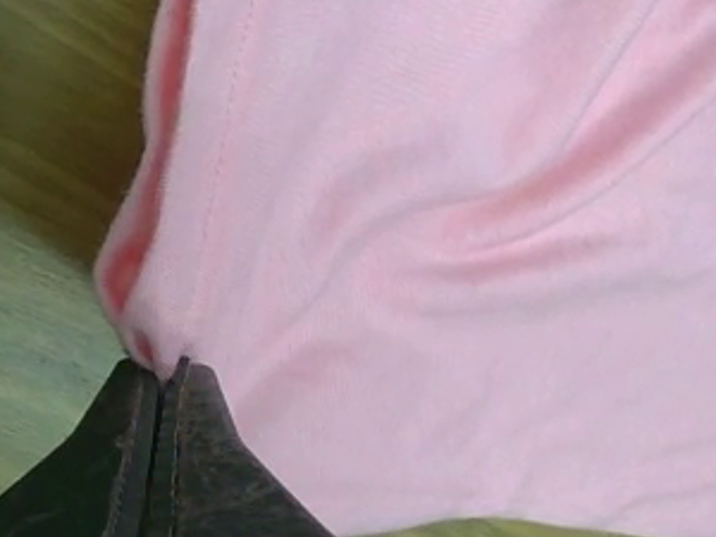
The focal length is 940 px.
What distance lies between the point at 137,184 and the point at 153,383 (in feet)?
0.21

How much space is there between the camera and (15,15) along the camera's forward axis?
0.18m

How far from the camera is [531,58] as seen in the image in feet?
0.80

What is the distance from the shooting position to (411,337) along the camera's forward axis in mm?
251

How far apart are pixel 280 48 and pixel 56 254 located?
2.59 inches

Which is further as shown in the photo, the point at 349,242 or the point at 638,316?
the point at 638,316

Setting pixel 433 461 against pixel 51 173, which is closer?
pixel 51 173

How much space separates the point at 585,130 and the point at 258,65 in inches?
4.04

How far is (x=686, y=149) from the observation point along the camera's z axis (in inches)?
11.29

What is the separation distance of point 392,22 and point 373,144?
28mm

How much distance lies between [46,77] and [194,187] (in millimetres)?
38

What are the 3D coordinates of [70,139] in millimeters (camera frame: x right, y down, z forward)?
(-61, -27, 191)

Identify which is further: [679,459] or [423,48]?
[679,459]

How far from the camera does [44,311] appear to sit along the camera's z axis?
0.20 m

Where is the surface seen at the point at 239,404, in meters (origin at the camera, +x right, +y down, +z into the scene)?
(-0.029, 0.033, 0.224)

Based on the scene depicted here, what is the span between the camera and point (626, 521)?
1.075 ft

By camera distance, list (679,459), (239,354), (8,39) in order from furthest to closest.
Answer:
1. (679,459)
2. (239,354)
3. (8,39)

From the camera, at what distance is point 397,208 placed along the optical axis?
23.4cm

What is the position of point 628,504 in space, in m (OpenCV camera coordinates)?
(0.088, 0.078, 0.325)

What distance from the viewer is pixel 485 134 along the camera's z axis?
0.24m

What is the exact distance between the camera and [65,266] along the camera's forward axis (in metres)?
0.20

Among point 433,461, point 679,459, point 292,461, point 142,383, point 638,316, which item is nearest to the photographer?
point 142,383

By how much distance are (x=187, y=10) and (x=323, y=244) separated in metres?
0.07
